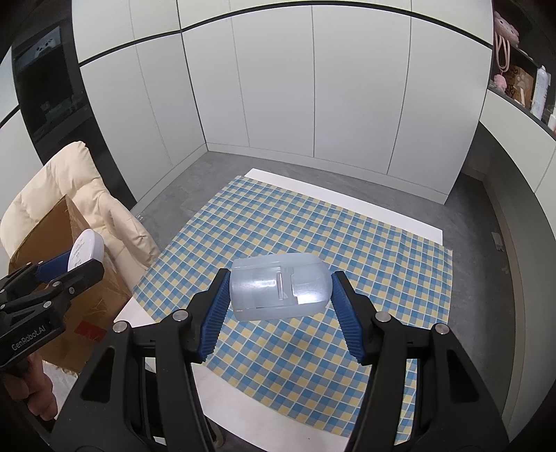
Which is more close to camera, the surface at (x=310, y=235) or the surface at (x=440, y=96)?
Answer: surface at (x=310, y=235)
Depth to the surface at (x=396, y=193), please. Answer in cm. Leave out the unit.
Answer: 116.2
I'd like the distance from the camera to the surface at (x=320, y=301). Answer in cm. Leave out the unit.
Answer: 10.9
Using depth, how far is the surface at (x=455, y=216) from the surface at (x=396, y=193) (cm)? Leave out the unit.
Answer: 44.3
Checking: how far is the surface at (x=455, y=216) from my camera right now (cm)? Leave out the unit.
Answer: 100.1
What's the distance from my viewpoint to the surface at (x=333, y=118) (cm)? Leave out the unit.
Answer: 105.5
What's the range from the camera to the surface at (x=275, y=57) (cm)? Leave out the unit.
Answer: 90.7
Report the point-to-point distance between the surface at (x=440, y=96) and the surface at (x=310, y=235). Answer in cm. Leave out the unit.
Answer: 97.4
